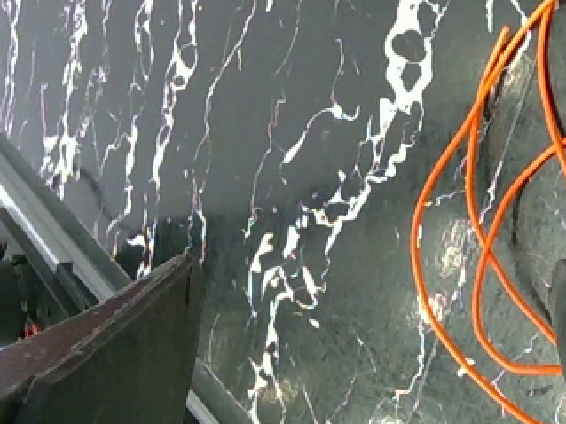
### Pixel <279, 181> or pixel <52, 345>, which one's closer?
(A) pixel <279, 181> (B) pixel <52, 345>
B

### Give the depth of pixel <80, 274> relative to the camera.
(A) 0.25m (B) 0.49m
B

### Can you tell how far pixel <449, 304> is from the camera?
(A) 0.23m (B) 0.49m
A

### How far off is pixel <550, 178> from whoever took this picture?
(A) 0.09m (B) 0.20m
B

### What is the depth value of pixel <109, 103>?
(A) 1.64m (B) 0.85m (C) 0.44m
C

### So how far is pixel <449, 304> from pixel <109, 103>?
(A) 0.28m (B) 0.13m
A

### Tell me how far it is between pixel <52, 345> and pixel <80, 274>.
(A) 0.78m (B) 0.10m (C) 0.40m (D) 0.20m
C

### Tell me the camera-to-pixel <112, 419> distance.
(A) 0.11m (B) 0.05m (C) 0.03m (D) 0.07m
A

